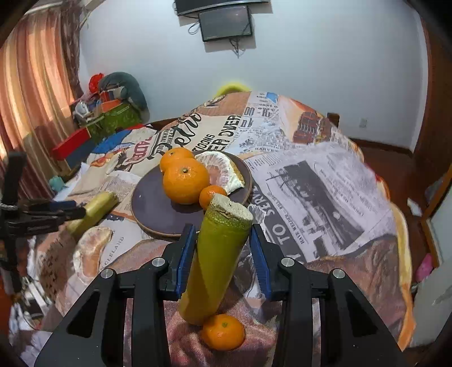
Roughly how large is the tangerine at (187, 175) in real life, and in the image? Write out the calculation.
Actual span ~ 6.3 cm
Edges: (171, 200), (197, 161)
Span in the image = sqrt((197 - 171)**2 + (200 - 161)**2) = 47 px
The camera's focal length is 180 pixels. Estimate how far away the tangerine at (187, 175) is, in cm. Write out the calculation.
Distance = focal length * actual span / span in the image = 180 * 6.3 / 47 = 24.1 cm
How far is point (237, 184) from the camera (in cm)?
24.9
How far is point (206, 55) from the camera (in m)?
1.14
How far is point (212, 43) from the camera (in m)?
1.06
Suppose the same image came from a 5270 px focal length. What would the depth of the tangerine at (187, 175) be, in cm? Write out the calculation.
Distance = focal length * actual span / span in the image = 5270 * 6.3 / 47 = 706.4 cm
